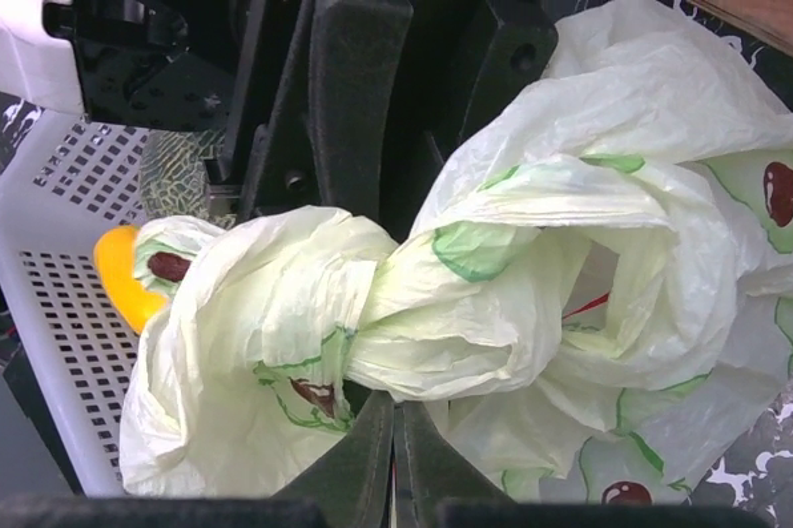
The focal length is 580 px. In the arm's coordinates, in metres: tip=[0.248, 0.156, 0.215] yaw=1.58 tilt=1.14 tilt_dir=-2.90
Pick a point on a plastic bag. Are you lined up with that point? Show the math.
Plastic bag: at (594, 305)
Where the gripper would land if it went straight down: (394, 398)
Error right in the picture ≈ 0.050 m
Error up in the picture ≈ 0.023 m
Picture right, in the arm's axes = (cos(yaw), sin(yaw)) = (cos(1.58), sin(1.58)) = (-0.009, 1.000)
Picture up, in the arm's axes = (-sin(yaw), cos(yaw)) = (-1.000, -0.009)
Move = error right * picture right + error up * picture up = 0.050 * (-0.009, 1.000) + 0.023 * (-1.000, -0.009) = (-0.023, 0.050) m
New position = tip + move = (0.248, 0.156) + (-0.023, 0.050) = (0.225, 0.206) m
Length of the move = sqrt((-0.023)^2 + 0.050^2) = 0.055 m
Lined up (within 0.02 m)? 0.055 >= 0.02, so no
